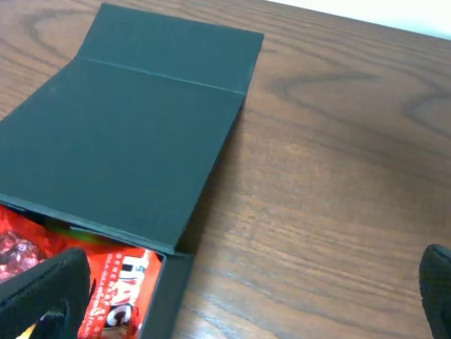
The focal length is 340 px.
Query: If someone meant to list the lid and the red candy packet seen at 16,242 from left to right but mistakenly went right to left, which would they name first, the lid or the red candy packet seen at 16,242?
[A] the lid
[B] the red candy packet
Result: [A] the lid
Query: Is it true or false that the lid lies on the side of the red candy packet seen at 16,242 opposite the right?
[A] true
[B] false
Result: [B] false
